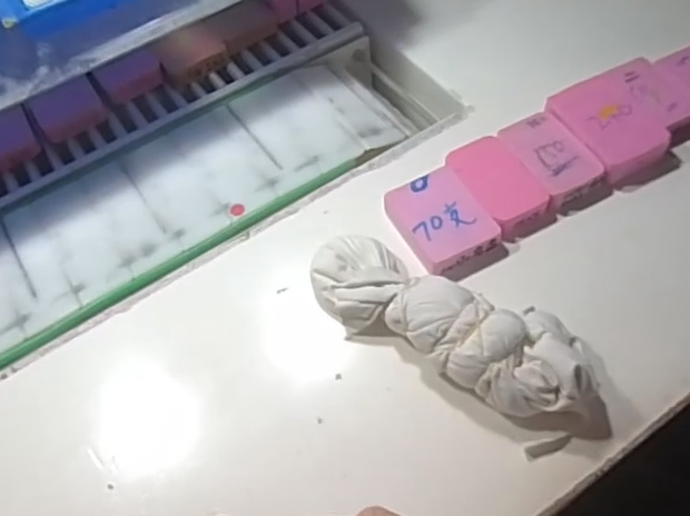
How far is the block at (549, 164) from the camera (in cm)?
45.4
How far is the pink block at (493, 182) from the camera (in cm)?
44.7
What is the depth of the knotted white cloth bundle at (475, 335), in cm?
37.4
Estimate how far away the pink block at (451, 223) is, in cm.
43.2
